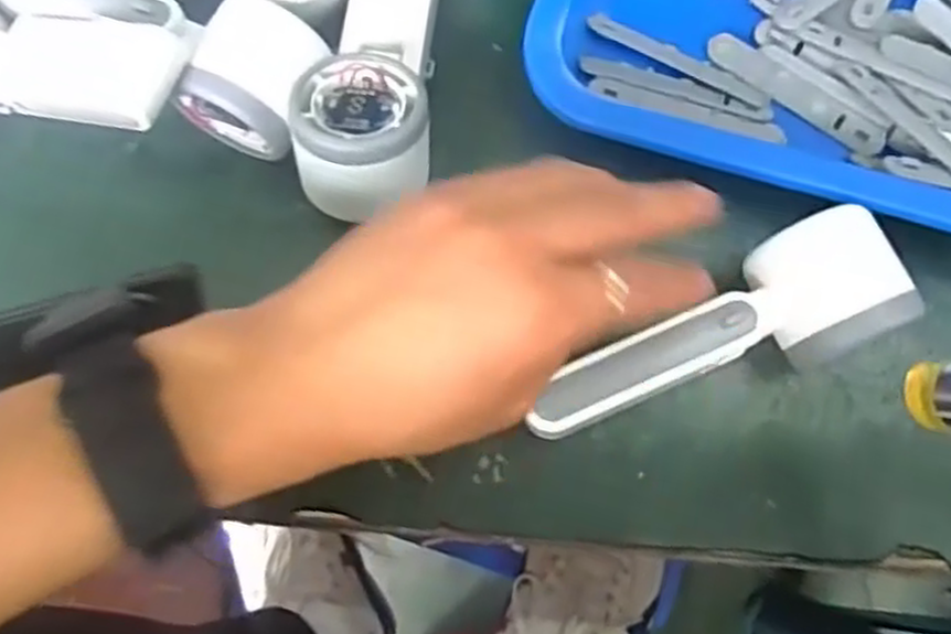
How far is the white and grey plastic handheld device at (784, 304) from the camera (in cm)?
35.0
